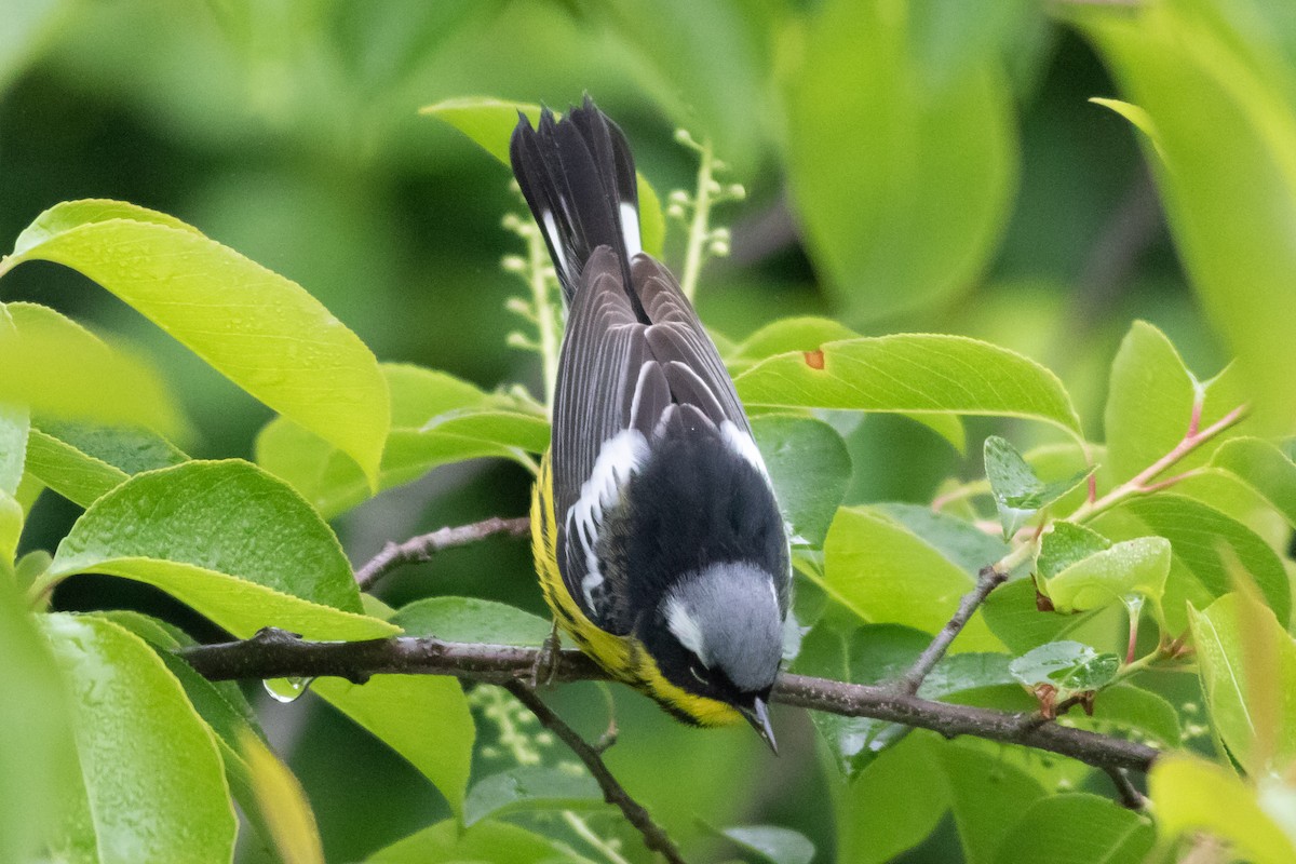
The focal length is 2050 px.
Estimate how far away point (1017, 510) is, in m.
0.337
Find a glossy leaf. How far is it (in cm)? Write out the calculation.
Position in the image: (912, 378)
Endpoints: (743, 374), (1062, 387)
Apparent size = √((1062 − 743)² + (387 − 374)²) = 319 px
Physical size ≈ 5.3 cm
Distance from the camera = focal length × physical size / apparent size = 2050 × 5.3 / 319 = 34.1 cm
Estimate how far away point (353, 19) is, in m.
0.266
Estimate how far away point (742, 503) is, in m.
0.424
